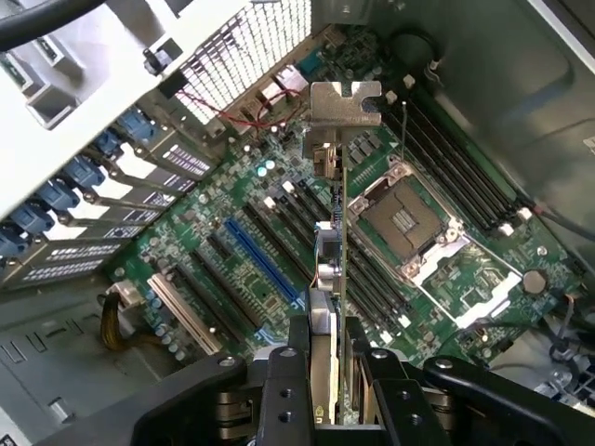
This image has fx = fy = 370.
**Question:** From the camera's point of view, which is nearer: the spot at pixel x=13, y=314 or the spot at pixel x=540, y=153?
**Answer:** spot at pixel x=13, y=314

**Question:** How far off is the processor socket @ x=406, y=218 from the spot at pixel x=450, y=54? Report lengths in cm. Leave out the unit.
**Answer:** 13.1

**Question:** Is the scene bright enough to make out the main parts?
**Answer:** Yes, it's well lit

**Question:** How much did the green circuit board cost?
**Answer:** The photo can't show what the circuit board cost.

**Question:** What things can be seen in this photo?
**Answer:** Gripper, expansion card, green motherboard, slots, cables, metal case

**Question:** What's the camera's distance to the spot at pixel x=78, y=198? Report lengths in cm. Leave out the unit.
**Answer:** 21.3

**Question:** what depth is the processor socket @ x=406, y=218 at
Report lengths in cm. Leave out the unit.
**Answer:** 31.7

